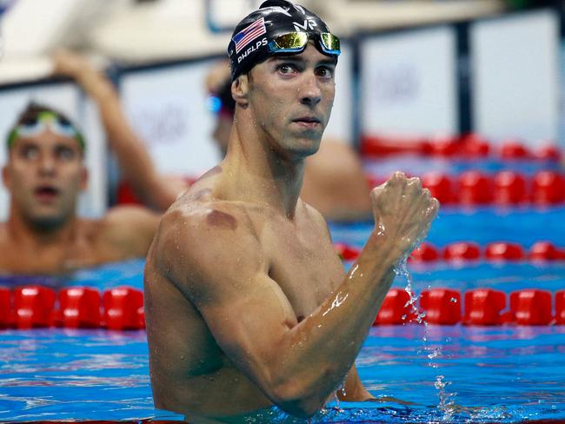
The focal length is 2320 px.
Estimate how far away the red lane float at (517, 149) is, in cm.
1953.1
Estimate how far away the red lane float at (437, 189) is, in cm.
1693.7
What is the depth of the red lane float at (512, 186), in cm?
1679.7
